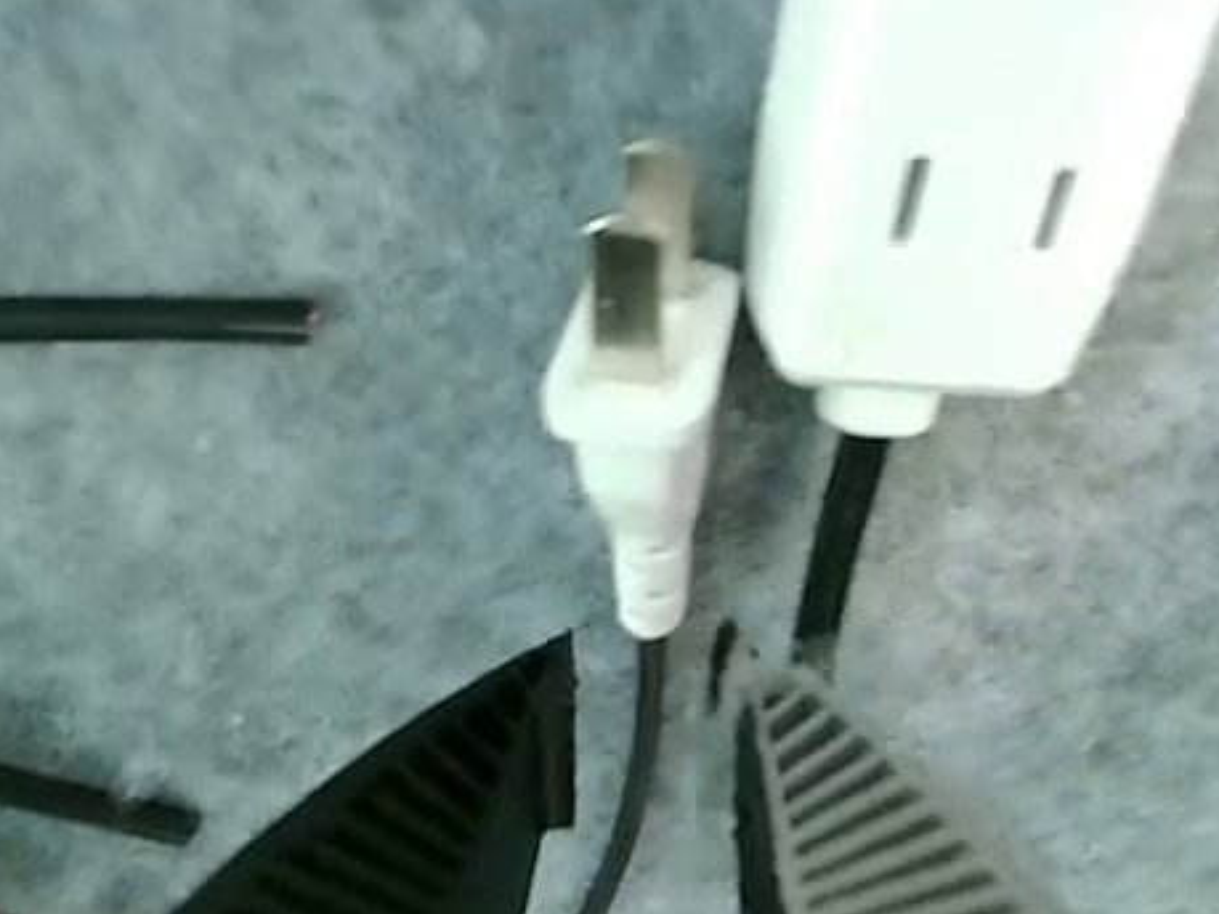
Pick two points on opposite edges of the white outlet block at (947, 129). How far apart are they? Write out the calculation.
Actual size ≈ 3.1 cm
Endpoints: (764, 96), (1164, 168)
Apparent size = √((1164 - 764)² + (168 - 96)²) = 406 px
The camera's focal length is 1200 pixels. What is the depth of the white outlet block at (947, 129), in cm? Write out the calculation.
Depth = focal length · actual size / apparent size = 1200 · 3.1 / 406 = 9.2 cm
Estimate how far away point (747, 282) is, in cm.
10.5
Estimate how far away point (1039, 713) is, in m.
0.15
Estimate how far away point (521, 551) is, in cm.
13.2
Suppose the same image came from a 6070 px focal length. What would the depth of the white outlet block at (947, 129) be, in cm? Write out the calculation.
Depth = focal length · actual size / apparent size = 6070 · 3.1 / 406 = 46.3 cm
